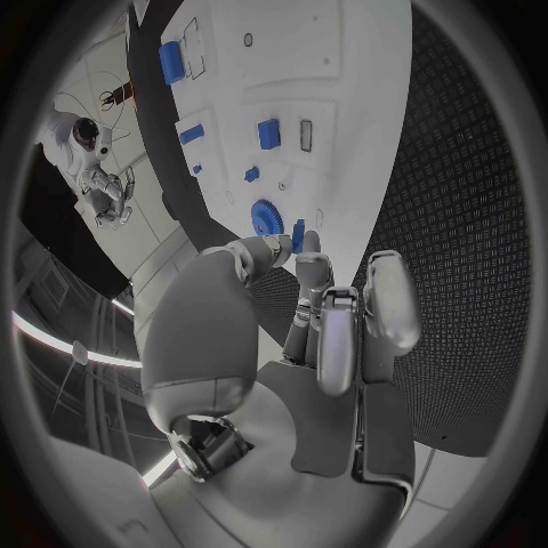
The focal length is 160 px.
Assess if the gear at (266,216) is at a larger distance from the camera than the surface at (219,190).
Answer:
Nope.
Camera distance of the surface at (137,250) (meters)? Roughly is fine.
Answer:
1.25 meters.
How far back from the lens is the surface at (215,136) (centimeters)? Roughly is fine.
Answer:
19 centimeters.
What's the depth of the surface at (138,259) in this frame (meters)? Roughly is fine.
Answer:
1.31 meters.
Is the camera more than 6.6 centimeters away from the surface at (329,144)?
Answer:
Yep.
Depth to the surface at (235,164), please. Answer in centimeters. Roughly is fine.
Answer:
21 centimeters.
